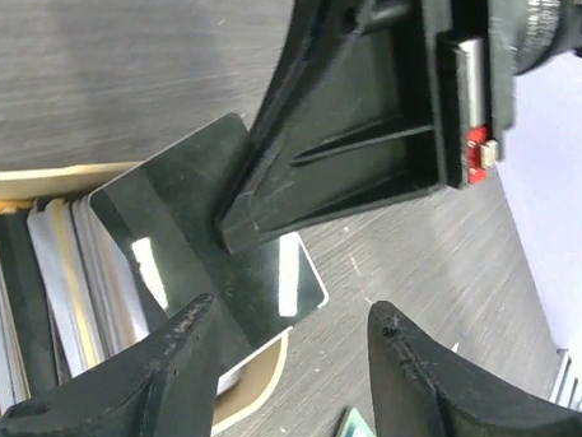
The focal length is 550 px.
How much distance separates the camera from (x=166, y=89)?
28.0cm

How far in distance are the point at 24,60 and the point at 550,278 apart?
2.169 feet

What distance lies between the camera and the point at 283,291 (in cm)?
20.3

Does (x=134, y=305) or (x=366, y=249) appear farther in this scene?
(x=366, y=249)

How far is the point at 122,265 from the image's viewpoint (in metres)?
0.18

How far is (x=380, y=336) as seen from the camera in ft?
0.38

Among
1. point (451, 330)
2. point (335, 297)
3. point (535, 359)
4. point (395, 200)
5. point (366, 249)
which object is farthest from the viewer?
point (535, 359)

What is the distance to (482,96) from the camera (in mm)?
178

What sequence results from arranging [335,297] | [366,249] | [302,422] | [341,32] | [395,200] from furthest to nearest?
[366,249] → [335,297] → [302,422] → [395,200] → [341,32]

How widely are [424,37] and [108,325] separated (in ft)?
0.47

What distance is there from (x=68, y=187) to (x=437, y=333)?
0.34 meters

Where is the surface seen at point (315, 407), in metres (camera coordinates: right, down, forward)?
(0.014, 0.106, 0.305)

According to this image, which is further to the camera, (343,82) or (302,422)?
(302,422)

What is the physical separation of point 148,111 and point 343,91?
0.404 feet

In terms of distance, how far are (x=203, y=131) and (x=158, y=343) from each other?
0.09 metres

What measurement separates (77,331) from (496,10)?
0.561 ft

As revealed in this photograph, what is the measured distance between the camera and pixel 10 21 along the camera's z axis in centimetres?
22.4

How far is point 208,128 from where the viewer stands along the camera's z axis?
175 millimetres

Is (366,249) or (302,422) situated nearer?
(302,422)

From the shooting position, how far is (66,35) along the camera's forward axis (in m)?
0.24

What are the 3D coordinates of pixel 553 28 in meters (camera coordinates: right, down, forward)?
(0.091, -0.066, 0.192)

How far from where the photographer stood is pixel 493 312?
1.798ft

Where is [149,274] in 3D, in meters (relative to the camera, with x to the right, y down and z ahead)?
(-0.046, 0.018, 0.179)
